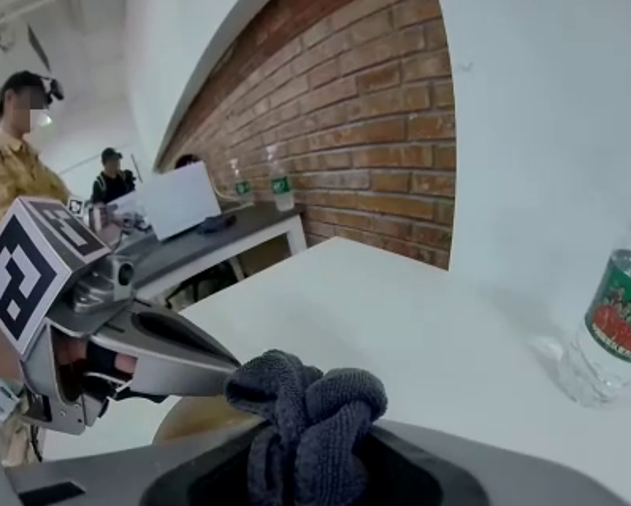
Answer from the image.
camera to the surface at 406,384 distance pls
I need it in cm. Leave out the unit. 17.8
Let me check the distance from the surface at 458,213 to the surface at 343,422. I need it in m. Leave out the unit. 0.283
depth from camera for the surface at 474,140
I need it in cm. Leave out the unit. 22.7
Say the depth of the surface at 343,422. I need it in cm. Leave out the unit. 7.4
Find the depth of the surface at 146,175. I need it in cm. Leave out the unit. 414.4
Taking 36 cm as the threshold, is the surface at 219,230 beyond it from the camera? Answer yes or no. yes
